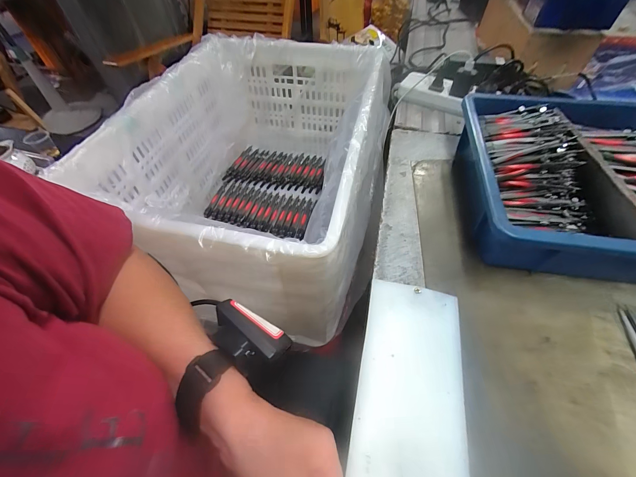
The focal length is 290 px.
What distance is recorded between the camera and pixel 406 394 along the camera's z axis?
0.869 ft

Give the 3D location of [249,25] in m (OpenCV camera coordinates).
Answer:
(-0.304, -0.936, 1.288)

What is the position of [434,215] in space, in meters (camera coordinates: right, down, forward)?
(0.159, -0.031, 0.400)

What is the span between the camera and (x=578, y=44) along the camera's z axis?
560 millimetres

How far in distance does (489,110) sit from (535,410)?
0.401 m

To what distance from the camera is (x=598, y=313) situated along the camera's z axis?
0.316 m

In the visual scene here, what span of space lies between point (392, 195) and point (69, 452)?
0.406 m

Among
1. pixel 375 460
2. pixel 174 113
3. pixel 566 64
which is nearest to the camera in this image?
pixel 375 460

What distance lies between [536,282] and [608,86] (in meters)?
0.571

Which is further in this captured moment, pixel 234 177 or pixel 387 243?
pixel 234 177

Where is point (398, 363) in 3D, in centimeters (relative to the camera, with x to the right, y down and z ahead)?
(7.7, 12.1, 28.2)

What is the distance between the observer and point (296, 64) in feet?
1.894

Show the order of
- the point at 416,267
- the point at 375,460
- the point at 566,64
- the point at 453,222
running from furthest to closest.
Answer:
1. the point at 566,64
2. the point at 453,222
3. the point at 416,267
4. the point at 375,460

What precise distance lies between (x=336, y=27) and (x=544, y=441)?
1.062 m

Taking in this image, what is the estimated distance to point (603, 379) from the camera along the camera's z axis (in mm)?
279

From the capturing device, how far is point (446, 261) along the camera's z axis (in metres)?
0.360

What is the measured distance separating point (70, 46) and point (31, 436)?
270.3cm

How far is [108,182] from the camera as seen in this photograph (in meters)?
0.397

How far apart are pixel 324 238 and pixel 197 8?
1.801 meters

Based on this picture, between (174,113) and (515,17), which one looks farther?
(515,17)

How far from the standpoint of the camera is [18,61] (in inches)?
61.03

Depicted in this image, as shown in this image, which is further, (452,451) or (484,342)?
(484,342)

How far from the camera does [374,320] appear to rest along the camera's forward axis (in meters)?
0.308
